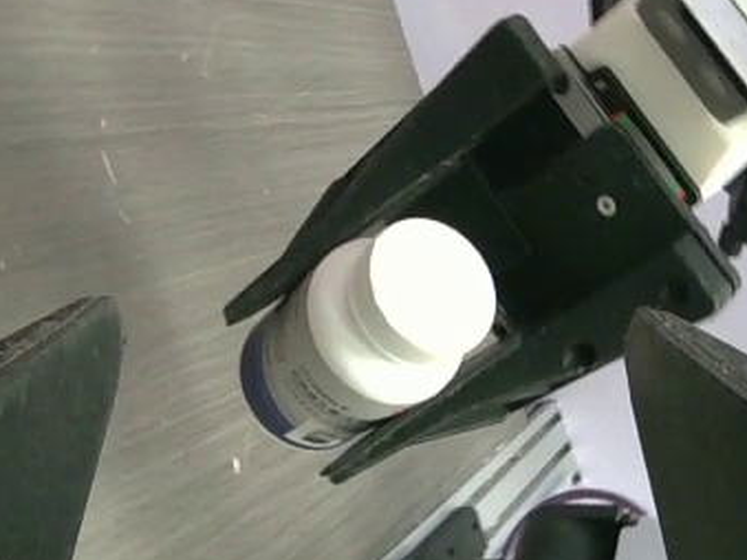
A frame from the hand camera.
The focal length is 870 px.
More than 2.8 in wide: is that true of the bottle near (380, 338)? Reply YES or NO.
NO.
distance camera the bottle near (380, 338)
0.221 m.
